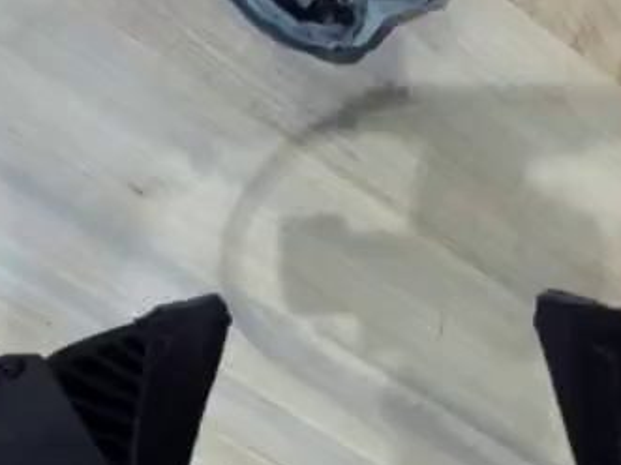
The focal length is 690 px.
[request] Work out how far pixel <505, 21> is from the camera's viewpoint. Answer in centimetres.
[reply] 38.8
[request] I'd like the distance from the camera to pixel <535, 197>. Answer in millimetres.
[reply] 405
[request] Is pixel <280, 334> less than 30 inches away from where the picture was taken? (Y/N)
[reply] Y
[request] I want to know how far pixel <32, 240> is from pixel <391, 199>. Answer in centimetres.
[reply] 21.7
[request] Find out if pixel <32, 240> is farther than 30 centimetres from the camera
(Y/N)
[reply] Y
